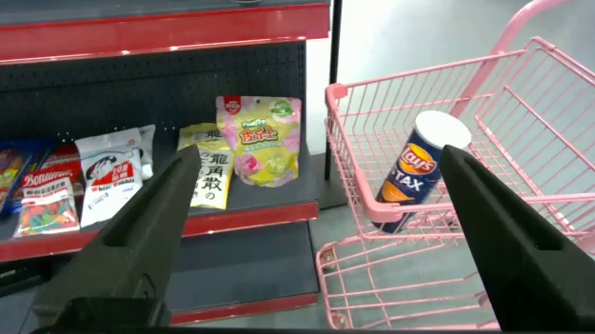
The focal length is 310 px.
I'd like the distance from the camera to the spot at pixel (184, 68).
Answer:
28.4 in
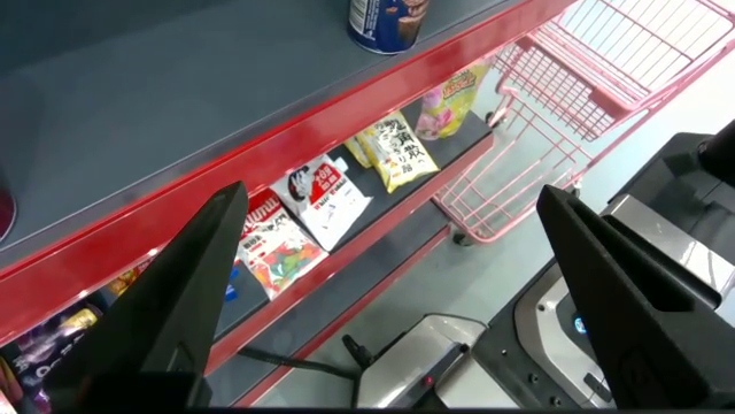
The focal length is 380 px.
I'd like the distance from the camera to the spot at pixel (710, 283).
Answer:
15.7 in
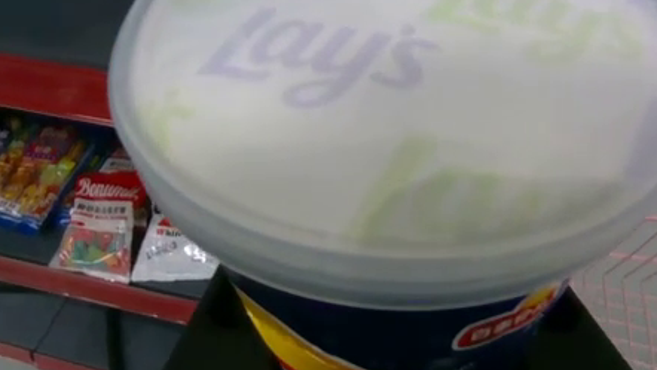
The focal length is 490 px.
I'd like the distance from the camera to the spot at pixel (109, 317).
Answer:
42.8 in
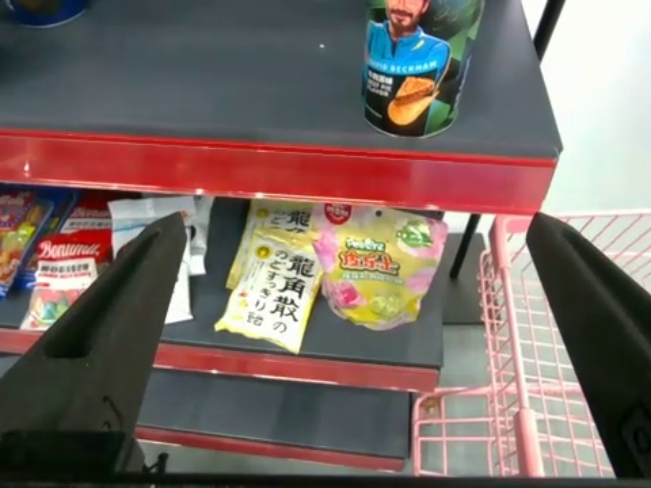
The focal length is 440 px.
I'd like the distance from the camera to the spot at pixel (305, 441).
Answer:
37.7 in
